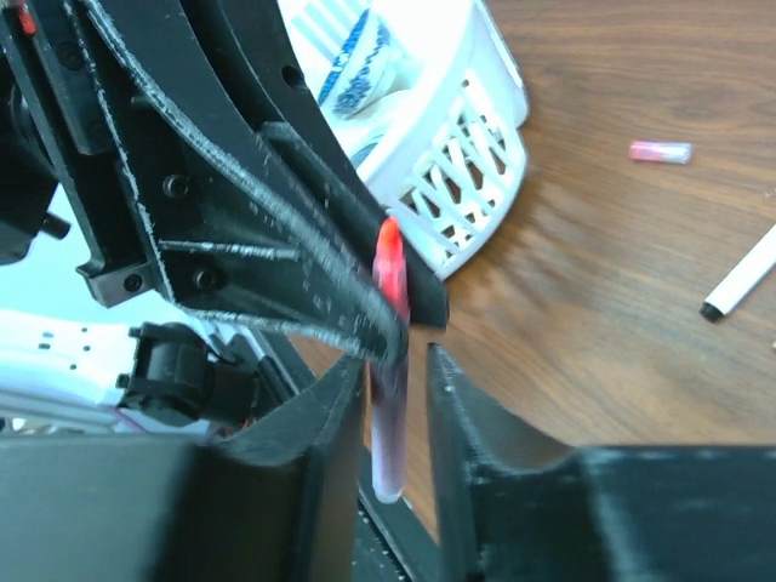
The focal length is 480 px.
If the white pen @ (x=742, y=279) were perfectly sharp in this shot, would any blur on the pink pen @ (x=389, y=272) come from it being behind the focus or in front of the focus? Answer in JSON.
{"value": "in front of the focus"}
If the white pen @ (x=742, y=279) were slid straight up to the top edge of the photo, would it still be in the left half? Answer in JSON.
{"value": "no"}
If the camera's far clipping plane were pulled steadily inward, which of the white pen @ (x=742, y=279) or the pink pen @ (x=389, y=272) would get clipped first? Answer in JSON.
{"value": "the white pen"}
If the pink pen @ (x=389, y=272) slid steadily rightward across the picture while the white pen @ (x=742, y=279) stayed put, would their side-to-side gap shrink at first? Answer in JSON.
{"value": "yes"}
